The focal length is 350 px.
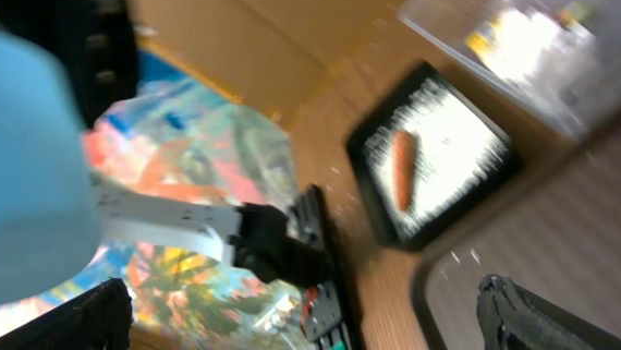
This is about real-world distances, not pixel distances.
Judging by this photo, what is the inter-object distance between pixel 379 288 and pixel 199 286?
1.07 meters

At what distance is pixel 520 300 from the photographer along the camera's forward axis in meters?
0.08

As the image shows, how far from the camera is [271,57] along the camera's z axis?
2.969ft

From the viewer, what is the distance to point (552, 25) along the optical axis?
0.39 metres

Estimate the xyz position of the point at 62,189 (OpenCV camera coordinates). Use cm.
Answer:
(-8.4, 0.5, 11.5)

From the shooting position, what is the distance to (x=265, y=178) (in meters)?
1.11

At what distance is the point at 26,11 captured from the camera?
168 millimetres

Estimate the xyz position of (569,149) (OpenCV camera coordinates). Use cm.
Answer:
(24.6, -2.4, 34.3)

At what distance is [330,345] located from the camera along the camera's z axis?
44.2 cm

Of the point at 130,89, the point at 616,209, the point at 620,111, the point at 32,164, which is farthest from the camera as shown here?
the point at 620,111

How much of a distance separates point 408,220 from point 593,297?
0.688 ft

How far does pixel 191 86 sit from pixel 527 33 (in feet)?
2.51

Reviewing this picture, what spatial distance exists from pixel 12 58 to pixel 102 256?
1276 millimetres

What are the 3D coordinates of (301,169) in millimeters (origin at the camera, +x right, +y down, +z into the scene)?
(-22, -12, 803)

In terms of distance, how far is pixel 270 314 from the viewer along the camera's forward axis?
4.890ft

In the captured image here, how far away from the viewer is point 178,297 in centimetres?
135.4

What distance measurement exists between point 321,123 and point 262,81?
0.23 metres

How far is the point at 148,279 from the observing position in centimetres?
128.1

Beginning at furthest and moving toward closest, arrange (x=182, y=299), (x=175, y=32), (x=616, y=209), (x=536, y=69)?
(x=182, y=299) → (x=175, y=32) → (x=536, y=69) → (x=616, y=209)

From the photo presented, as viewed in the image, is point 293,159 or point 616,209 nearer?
point 616,209

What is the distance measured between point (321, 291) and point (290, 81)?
24.37 inches

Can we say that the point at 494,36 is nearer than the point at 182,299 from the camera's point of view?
Yes
